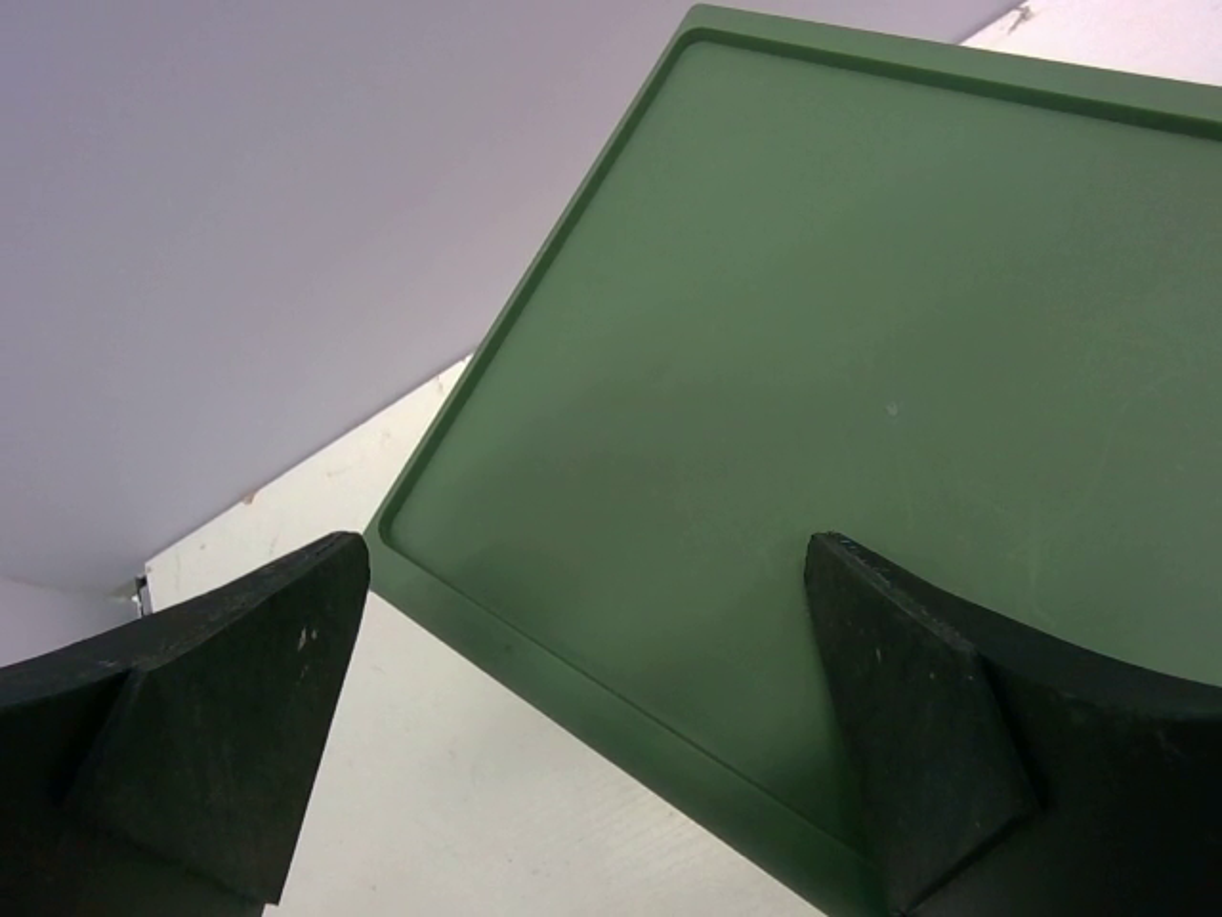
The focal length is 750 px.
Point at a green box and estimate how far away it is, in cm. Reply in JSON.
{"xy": [821, 365], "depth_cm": 16.5}
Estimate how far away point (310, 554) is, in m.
0.13
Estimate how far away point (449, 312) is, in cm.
42.5
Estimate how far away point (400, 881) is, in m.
0.38
